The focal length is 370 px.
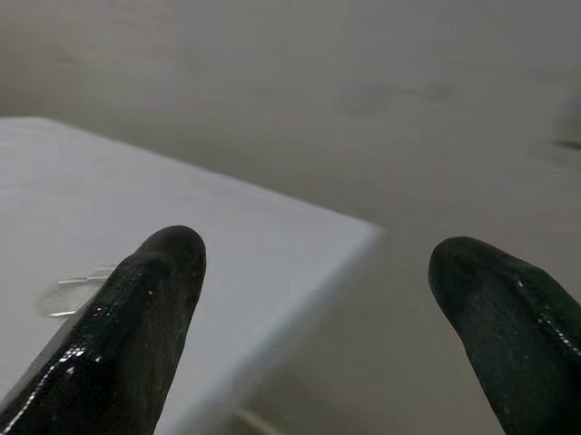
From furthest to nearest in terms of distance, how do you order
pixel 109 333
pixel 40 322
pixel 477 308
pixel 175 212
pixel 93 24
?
pixel 93 24 > pixel 175 212 > pixel 40 322 > pixel 477 308 > pixel 109 333

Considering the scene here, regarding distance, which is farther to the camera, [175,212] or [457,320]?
[175,212]

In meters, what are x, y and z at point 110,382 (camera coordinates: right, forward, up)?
(-0.028, 0.057, -0.025)

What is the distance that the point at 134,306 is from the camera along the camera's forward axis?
64 mm

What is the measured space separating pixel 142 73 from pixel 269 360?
75.4 centimetres

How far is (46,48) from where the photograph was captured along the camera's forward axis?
0.852 m

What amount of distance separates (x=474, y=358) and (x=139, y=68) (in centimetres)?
86.9

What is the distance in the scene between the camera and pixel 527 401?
0.066 meters

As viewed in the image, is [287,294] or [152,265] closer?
[152,265]

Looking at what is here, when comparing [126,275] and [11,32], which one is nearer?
[126,275]

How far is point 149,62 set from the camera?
2.548 ft

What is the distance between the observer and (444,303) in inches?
3.73

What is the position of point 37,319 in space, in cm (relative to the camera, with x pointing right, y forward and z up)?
(-15.2, 21.8, -6.0)

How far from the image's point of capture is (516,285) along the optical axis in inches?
2.80

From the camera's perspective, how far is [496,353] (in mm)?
74

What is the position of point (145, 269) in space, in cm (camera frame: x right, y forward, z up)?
(-2.9, 7.2, -1.0)

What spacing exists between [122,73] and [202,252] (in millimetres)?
844

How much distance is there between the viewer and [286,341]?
0.234 meters

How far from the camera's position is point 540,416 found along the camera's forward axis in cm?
6.3

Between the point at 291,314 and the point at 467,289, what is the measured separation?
170 millimetres

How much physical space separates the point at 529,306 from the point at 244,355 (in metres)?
0.170

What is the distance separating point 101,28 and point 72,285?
754 mm

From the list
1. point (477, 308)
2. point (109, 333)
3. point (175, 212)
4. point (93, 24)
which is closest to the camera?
point (109, 333)
